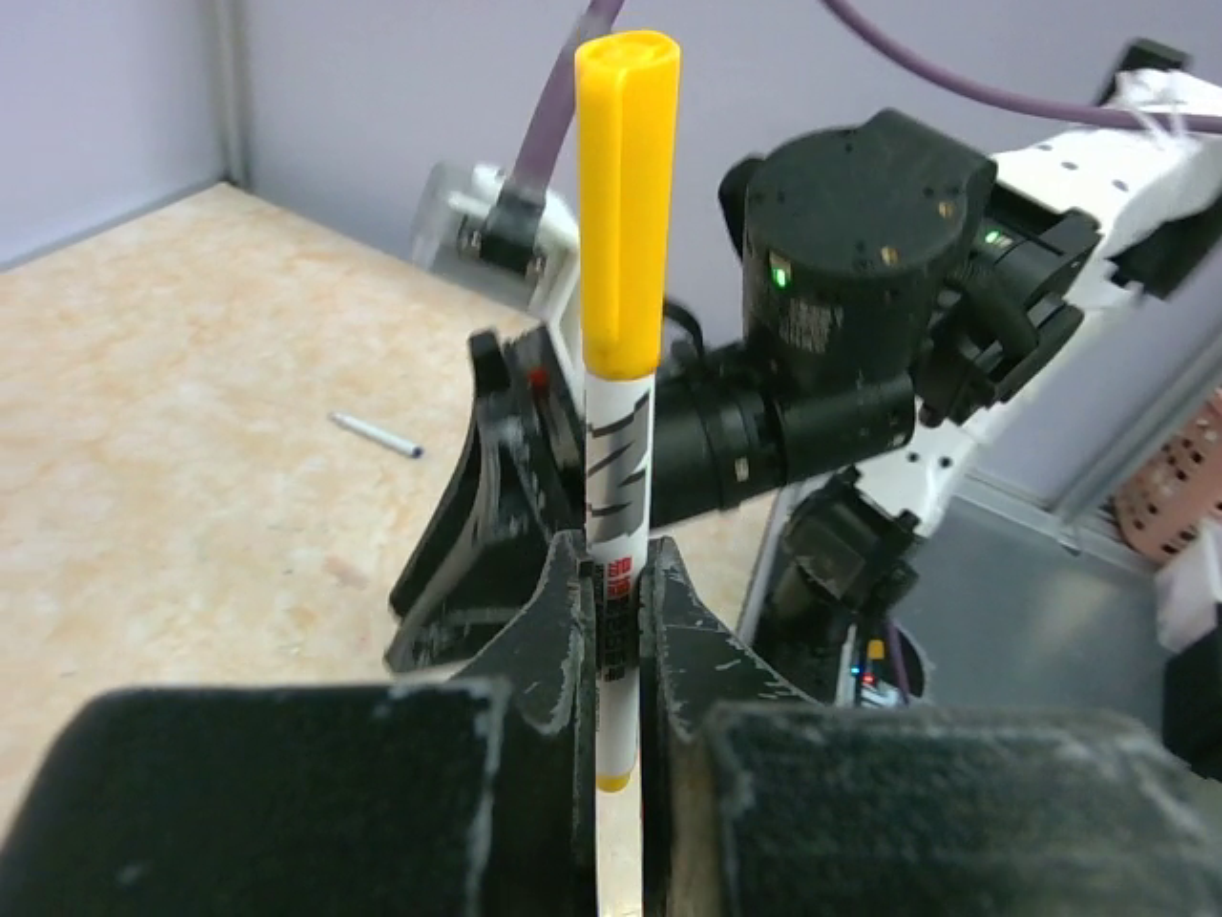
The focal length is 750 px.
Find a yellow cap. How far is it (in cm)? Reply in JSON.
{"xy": [631, 67], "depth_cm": 7.9}
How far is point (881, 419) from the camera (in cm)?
24.8
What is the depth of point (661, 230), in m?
0.092
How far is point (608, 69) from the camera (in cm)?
7.9
